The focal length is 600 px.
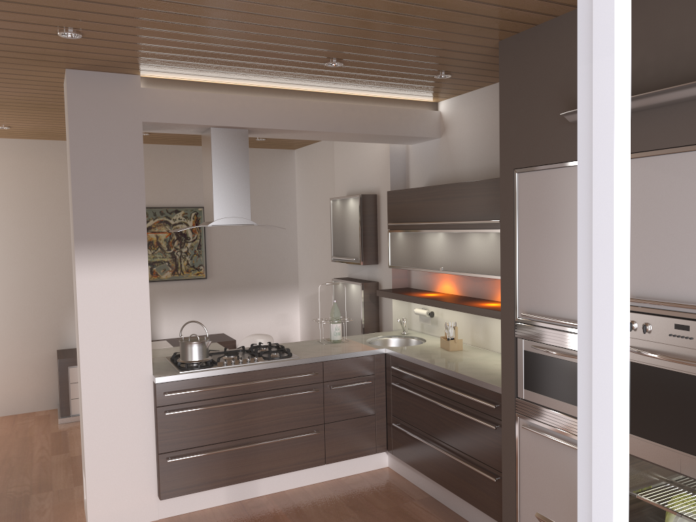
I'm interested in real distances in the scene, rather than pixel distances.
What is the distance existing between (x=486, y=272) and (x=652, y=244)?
137 centimetres

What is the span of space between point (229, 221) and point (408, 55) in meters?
1.53

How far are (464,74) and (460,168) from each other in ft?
2.63

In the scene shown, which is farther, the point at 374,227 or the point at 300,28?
the point at 374,227

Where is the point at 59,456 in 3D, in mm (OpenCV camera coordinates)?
(-2302, 1559, 4809)

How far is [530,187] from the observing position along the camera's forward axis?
2913mm

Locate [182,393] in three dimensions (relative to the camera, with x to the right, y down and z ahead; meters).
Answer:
(-1.00, 0.80, 3.64)

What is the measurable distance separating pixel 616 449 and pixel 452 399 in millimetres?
3185

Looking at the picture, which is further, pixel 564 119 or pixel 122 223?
pixel 122 223

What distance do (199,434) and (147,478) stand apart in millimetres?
399

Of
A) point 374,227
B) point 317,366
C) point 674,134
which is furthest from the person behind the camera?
point 374,227

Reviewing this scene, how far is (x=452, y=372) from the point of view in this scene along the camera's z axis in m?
3.60

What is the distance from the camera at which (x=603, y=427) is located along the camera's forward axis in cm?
53

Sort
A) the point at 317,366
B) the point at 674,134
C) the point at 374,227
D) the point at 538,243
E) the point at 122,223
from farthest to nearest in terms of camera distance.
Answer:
1. the point at 374,227
2. the point at 317,366
3. the point at 122,223
4. the point at 538,243
5. the point at 674,134

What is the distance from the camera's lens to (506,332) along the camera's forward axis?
3100mm

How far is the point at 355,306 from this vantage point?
5243mm

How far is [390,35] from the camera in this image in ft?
9.55

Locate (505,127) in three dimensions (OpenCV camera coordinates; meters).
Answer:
(0.79, -0.67, 3.04)

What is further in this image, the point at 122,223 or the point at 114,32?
the point at 122,223

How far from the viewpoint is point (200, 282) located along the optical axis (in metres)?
6.71

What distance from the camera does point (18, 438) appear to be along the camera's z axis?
5262 millimetres

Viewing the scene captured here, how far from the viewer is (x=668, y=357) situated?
2.24 meters

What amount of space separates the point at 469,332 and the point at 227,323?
339cm
